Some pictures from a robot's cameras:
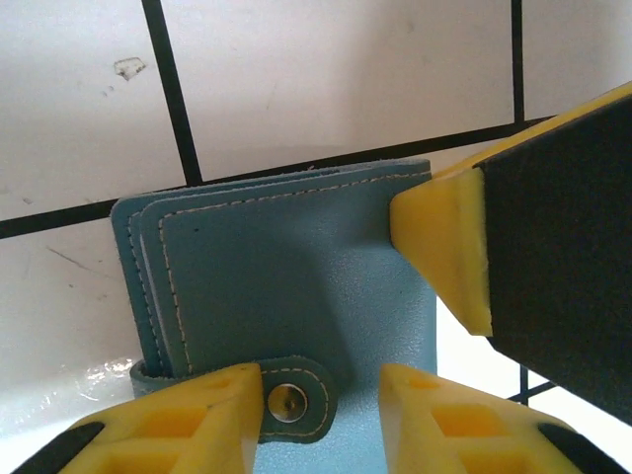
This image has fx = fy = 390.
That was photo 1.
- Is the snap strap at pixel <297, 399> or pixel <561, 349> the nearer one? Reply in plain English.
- Out of the snap strap at pixel <297, 399> and pixel <561, 349>, closest to the camera is pixel <561, 349>.
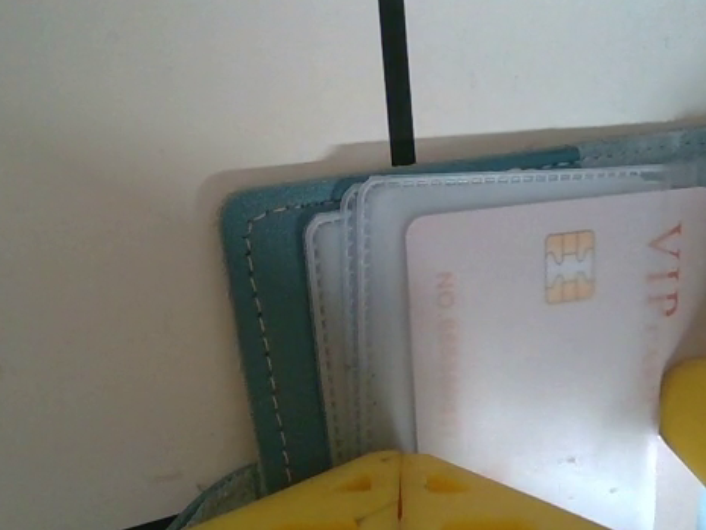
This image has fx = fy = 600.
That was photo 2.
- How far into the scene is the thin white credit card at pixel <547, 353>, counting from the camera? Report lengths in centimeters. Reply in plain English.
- The thin white credit card at pixel <547, 353> is at a depth of 9.6 centimetres.
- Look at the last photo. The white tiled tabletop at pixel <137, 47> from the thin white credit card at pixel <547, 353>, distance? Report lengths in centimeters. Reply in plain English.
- distance from the white tiled tabletop at pixel <137, 47> to the thin white credit card at pixel <547, 353> is roughly 7.4 centimetres
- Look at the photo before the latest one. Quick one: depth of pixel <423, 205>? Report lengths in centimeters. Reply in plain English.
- In camera coordinates, pixel <423, 205> has a depth of 8.2 centimetres.
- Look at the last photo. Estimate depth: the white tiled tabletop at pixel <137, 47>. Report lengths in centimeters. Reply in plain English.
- The white tiled tabletop at pixel <137, 47> lies at roughly 7.7 centimetres from the camera.
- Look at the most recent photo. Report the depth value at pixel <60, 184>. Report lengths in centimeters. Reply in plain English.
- Measured from the camera, pixel <60, 184> is 7.8 centimetres away.
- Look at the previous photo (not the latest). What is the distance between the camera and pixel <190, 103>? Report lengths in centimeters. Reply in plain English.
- The range from the camera to pixel <190, 103> is 9.3 centimetres.
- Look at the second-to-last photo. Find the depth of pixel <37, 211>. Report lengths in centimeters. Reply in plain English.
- In camera coordinates, pixel <37, 211> has a depth of 8.8 centimetres.
